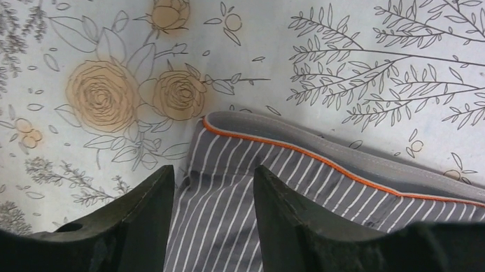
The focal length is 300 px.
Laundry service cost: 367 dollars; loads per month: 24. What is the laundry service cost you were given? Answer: 367 dollars
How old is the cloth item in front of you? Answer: I can't tell its age from the photo
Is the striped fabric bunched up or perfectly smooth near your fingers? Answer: Bunched up and creased
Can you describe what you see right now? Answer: I see my two dark gripper fingers at a grey striped piece of fabric with an orange-trimmed edge, lying on a white surface printed with flowers and leafy sprigs.
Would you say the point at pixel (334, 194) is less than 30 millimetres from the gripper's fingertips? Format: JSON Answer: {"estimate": false}
